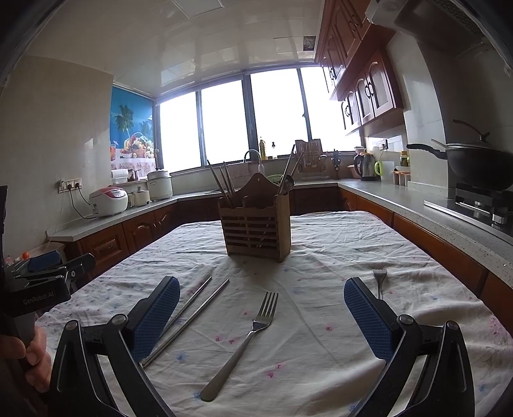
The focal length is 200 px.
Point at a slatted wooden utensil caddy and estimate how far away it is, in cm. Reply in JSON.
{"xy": [255, 227], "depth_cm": 41.1}
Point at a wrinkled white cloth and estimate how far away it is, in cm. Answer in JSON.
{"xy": [312, 364], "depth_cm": 15.5}
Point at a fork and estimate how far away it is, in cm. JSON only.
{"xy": [262, 320], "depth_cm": 23.6}
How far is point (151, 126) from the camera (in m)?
2.194
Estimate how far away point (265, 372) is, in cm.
15.4
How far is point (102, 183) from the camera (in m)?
1.347
